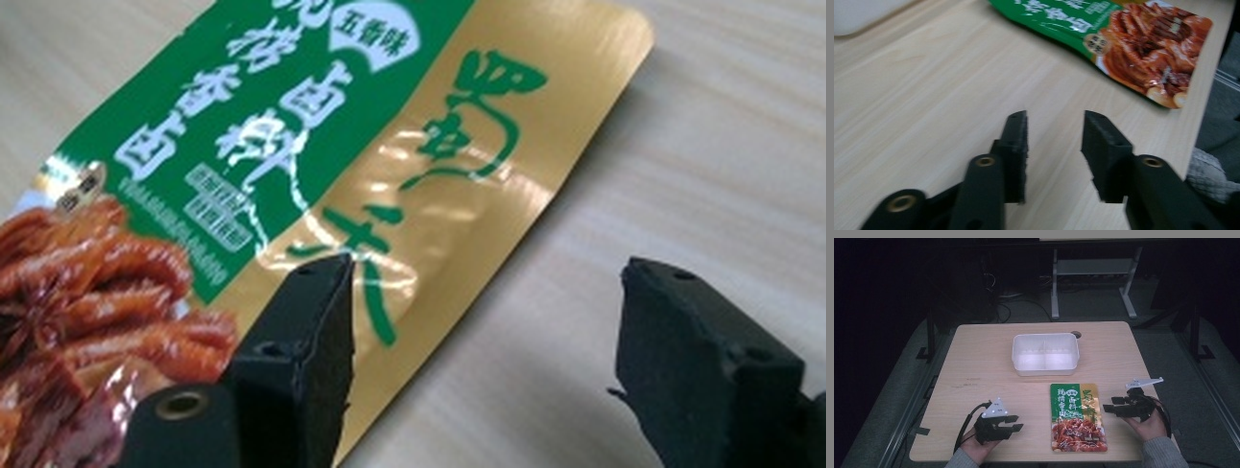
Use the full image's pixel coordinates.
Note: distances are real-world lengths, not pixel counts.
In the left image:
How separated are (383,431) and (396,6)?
0.14 m

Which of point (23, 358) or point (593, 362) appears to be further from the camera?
point (23, 358)

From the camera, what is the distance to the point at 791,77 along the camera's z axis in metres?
0.15

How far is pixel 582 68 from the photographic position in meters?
0.16

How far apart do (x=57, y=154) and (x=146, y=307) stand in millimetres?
87

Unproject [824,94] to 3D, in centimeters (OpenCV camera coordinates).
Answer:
(10.6, -3.6, 14.9)

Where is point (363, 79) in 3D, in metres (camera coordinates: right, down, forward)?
(-0.015, -0.049, 0.190)

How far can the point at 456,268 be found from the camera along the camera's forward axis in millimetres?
152

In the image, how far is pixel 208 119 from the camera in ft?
0.65

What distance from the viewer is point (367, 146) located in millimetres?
177

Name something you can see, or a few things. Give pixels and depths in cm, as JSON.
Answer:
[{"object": "pouch", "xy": [305, 162], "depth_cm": 18.0}]

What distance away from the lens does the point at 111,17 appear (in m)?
0.27

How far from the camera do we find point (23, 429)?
0.529 feet

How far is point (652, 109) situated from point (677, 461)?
111 millimetres

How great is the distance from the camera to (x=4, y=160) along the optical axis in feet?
0.80

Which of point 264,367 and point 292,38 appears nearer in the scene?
point 264,367

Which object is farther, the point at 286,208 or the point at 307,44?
the point at 307,44
